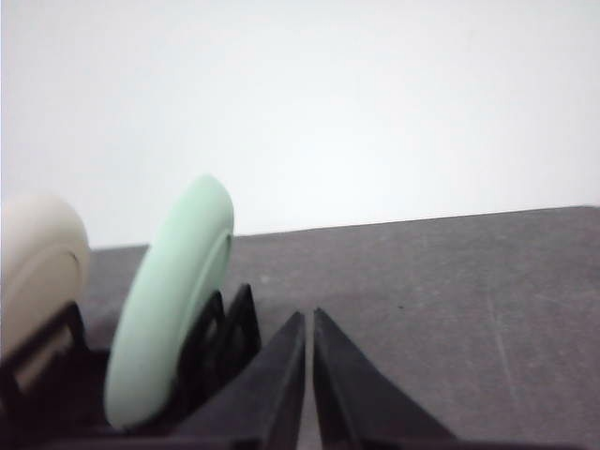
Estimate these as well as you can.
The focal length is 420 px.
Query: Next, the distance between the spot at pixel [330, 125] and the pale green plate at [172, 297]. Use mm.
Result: 484 mm
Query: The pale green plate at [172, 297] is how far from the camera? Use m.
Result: Estimated at 0.261 m.
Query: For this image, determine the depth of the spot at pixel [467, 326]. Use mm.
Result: The spot at pixel [467, 326] sits about 422 mm away.
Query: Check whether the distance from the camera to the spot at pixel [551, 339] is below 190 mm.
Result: No.
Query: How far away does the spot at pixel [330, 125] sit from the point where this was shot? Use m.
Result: Its depth is about 0.683 m.
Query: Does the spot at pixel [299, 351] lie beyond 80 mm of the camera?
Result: Yes.
